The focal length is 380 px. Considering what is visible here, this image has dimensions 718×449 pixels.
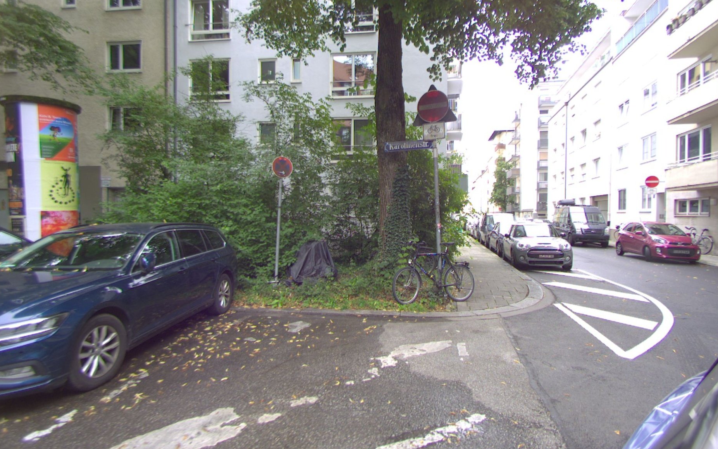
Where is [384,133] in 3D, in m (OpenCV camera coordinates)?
(0.51, -1.76, 7.68)

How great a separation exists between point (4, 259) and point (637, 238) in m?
18.9

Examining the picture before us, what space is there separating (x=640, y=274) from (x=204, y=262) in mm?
10803

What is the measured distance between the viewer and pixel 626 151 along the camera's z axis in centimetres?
2503

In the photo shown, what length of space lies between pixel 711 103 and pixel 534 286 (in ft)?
42.0

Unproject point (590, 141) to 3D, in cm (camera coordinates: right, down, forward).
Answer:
(1895, -654, 3148)

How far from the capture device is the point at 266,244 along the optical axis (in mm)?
8058

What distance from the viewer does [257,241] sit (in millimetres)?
7935

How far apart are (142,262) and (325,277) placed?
3485mm

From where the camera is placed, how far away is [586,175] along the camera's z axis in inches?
1318

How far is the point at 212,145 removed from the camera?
10.4 m

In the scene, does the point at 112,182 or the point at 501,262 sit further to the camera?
the point at 112,182

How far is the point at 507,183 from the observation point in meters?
77.2

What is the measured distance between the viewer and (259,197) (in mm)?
8489

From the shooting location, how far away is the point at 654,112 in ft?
70.0

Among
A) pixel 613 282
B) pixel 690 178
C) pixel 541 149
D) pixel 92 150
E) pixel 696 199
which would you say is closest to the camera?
pixel 613 282

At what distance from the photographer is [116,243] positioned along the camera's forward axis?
5.33 metres

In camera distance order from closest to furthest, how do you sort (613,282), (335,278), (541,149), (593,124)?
(335,278), (613,282), (593,124), (541,149)

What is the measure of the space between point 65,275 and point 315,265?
4366mm

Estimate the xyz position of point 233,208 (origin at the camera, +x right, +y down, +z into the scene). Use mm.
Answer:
(-2606, -325, 7997)

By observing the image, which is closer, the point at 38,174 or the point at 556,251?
the point at 38,174

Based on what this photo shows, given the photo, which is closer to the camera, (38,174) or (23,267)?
(23,267)

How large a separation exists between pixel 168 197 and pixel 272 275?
258 centimetres
